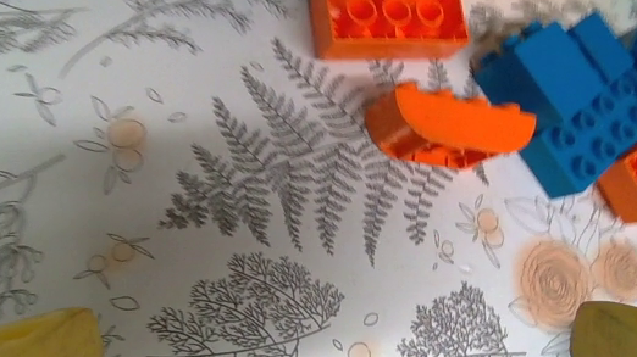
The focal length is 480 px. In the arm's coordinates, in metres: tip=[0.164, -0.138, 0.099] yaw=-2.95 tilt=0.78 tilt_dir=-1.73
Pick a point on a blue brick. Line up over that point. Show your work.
Blue brick: pixel (603, 48)
Where the gripper would land: (259, 308)
Gap right in the picture ≈ 0.150 m
Gap up in the picture ≈ 0.110 m
Picture right, in the arm's axes = (cos(yaw), sin(yaw)) = (cos(-2.95), sin(-2.95)) = (-0.982, -0.190)
Picture up, in the arm's axes = (-sin(yaw), cos(yaw)) = (0.190, -0.982)
Move = gap right × picture right + gap up × picture up = 0.150 × (-0.982, -0.190) + 0.110 × (0.190, -0.982) = (-0.126, -0.137) m
New position = tip + move = (0.164, -0.138) + (-0.126, -0.137) = (0.038, -0.275) m
Distance to move = √((-0.126)² + (-0.137)²) = 0.186 m
Lined up already (within 0.02 m)? 0.186 ≥ 0.02, so no
